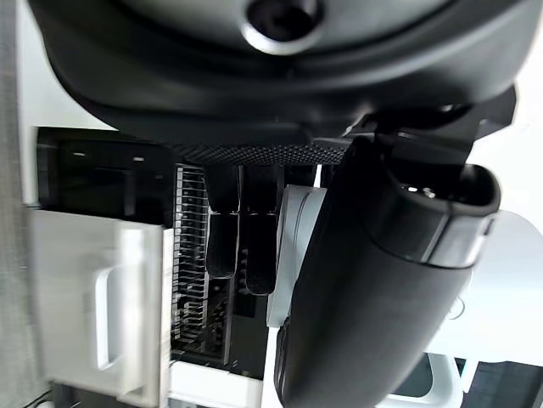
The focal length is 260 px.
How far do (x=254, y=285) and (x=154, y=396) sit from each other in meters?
0.409

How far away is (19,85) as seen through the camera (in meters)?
0.648

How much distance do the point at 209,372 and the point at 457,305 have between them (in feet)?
2.352

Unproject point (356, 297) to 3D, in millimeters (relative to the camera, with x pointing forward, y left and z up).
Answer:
(67, -19, -22)

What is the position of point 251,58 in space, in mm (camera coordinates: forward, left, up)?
(46, 6, 28)

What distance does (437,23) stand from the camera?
3.8cm

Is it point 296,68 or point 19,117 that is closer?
point 296,68

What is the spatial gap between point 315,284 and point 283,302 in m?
0.055

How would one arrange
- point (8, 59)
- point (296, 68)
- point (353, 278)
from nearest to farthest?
point (296, 68), point (353, 278), point (8, 59)

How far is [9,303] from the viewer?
2.241ft

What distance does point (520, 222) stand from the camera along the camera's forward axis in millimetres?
117

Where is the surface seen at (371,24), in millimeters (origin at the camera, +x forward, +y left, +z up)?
(39, -14, 29)

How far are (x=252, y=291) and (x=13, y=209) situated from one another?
0.888 m

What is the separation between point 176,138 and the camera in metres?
0.064

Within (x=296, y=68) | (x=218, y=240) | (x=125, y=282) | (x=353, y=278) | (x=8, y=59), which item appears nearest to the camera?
(x=296, y=68)

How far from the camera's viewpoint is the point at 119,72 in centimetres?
4.6

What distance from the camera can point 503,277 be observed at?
0.362ft

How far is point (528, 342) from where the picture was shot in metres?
0.112

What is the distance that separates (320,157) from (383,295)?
53 mm

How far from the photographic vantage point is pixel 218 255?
5.47 inches

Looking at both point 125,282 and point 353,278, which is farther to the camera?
point 125,282

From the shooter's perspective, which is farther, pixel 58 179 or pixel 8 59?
pixel 8 59

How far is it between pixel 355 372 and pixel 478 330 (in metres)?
0.072
